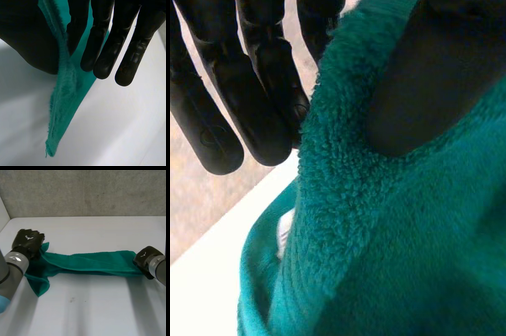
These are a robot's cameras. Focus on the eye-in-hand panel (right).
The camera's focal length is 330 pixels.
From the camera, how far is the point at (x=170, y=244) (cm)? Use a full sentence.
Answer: The point at (x=170, y=244) is at a depth of 63.3 cm.
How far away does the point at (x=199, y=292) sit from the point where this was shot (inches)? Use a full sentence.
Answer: Along the camera's viewing axis, the point at (x=199, y=292) is 19.2 in out.
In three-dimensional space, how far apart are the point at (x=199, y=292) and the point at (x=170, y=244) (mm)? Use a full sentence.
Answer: The point at (x=199, y=292) and the point at (x=170, y=244) sit about 195 mm from each other.
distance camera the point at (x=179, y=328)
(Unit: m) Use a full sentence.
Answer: The depth of the point at (x=179, y=328) is 0.443 m.
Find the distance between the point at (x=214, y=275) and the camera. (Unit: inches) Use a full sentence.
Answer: The distance from the camera to the point at (x=214, y=275) is 19.7 in.
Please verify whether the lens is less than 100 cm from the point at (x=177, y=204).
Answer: Yes
